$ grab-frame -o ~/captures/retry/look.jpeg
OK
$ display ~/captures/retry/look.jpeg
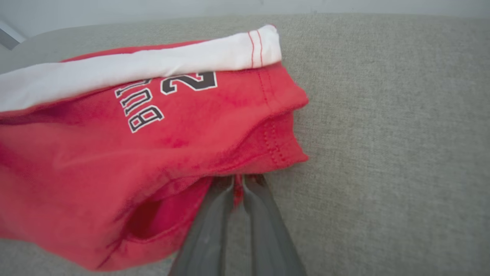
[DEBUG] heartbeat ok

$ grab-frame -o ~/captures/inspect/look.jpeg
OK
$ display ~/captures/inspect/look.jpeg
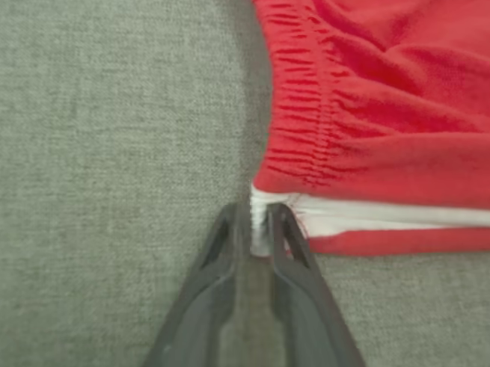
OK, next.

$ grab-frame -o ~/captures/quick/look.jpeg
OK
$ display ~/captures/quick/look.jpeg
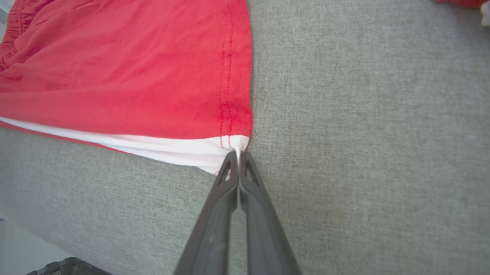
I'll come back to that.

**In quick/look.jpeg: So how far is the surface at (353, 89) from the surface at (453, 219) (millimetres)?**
71 mm.

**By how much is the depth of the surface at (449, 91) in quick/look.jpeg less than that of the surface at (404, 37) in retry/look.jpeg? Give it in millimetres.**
43 mm.

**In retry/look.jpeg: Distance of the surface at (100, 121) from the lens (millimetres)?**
117 mm.

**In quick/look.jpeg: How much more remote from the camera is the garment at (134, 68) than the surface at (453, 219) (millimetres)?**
66 mm.

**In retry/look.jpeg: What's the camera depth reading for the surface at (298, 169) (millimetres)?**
97 mm.

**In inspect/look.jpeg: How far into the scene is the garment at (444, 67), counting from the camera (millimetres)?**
125 mm.

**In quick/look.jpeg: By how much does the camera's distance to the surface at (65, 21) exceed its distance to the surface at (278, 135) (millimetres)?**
83 mm.

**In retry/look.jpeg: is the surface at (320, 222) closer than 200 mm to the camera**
Yes.

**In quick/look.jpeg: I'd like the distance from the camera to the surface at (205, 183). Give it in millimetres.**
108 mm.

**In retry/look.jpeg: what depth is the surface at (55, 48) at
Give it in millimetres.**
251 mm.

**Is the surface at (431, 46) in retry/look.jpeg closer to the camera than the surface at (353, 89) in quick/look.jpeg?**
No.

